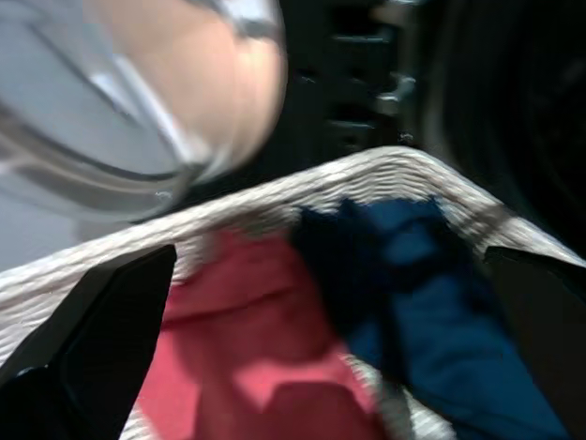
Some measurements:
**Determine whether the spot at pixel (381, 48) is located at a distance greater than 10 cm from the camera. Write 1 for yes and 0 for no.**
1

**Compared with the spot at pixel (518, 319), is the spot at pixel (463, 131) farther from the camera? Write 1 for yes and 0 for no.**
1

**is the spot at pixel (353, 122) behind the spot at pixel (240, 288) depth-wise
Write 1 for yes and 0 for no.**
1

**please estimate depth for the spot at pixel (124, 356)
[cm]**
7.8 cm

